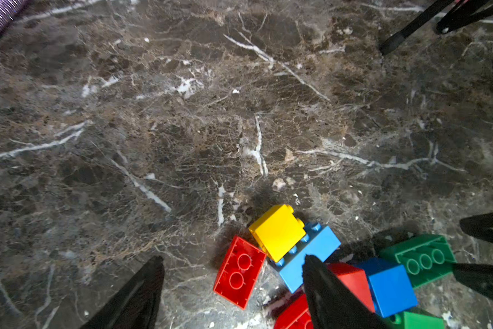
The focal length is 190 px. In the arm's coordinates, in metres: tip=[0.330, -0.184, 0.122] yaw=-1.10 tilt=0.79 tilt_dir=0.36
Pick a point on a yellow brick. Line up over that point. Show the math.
Yellow brick: at (278, 230)
Going straight down, the gripper lands at: (219, 243)
Error right in the picture ≈ 0.052 m
Error up in the picture ≈ 0.013 m
Picture right, in the arm's axes = (cos(yaw), sin(yaw)) = (cos(-1.10), sin(-1.10)) = (0.454, -0.891)
Picture up, in the arm's axes = (-sin(yaw), cos(yaw)) = (0.891, 0.454)
Move = error right · picture right + error up · picture up = 0.052 · (0.454, -0.891) + 0.013 · (0.891, 0.454) = (0.035, -0.040) m
New position = tip + move = (0.330, -0.184) + (0.035, -0.040) = (0.365, -0.224) m
Length of the move = √(0.035² + (-0.040)²) = 0.053 m
Lined up to begin with (within 0.02 m)? 0.053 ≥ 0.02, so no
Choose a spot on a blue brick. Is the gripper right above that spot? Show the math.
Blue brick: at (390, 285)
Going straight down, the gripper lands at: (219, 243)
Error right in the picture ≈ 0.157 m
Error up in the picture ≈ -0.034 m
Picture right, in the arm's axes = (cos(yaw), sin(yaw)) = (cos(-1.10), sin(-1.10)) = (0.454, -0.891)
Picture up, in the arm's axes = (-sin(yaw), cos(yaw)) = (0.891, 0.454)
Move = error right · picture right + error up · picture up = 0.157 · (0.454, -0.891) + (-0.034) · (0.891, 0.454) = (0.041, -0.155) m
New position = tip + move = (0.330, -0.184) + (0.041, -0.155) = (0.371, -0.339) m
Length of the move = √(0.041² + (-0.155)²) = 0.160 m
Lined up (within 0.02 m)? 0.160 ≥ 0.02, so no
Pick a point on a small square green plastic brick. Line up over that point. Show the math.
Small square green plastic brick: at (425, 255)
Going straight down, the gripper lands at: (219, 243)
Error right in the picture ≈ 0.212 m
Error up in the picture ≈ -0.013 m
Picture right, in the arm's axes = (cos(yaw), sin(yaw)) = (cos(-1.10), sin(-1.10)) = (0.454, -0.891)
Picture up, in the arm's axes = (-sin(yaw), cos(yaw)) = (0.891, 0.454)
Move = error right · picture right + error up · picture up = 0.212 · (0.454, -0.891) + (-0.013) · (0.891, 0.454) = (0.085, -0.195) m
New position = tip + move = (0.330, -0.184) + (0.085, -0.195) = (0.415, -0.379) m
Length of the move = √(0.085² + (-0.195)²) = 0.213 m
Lined up to begin with (within 0.02 m)? 0.213 ≥ 0.02, so no
